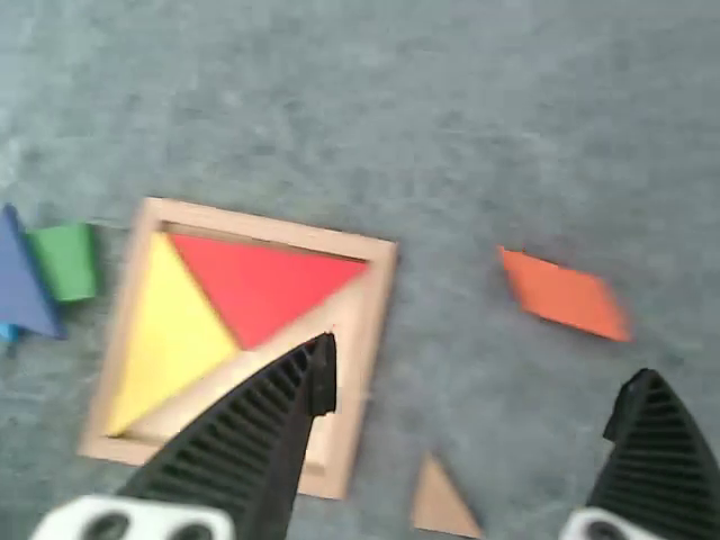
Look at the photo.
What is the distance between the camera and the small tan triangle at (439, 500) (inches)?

9.6 in

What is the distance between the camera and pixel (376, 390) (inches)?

9.9 in

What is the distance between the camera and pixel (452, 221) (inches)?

10.0 in

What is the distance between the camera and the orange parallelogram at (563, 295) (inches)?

9.7 in

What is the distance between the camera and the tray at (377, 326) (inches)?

9.7 in

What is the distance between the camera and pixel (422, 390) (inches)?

9.9 in

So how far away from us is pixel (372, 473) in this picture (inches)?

9.8 in

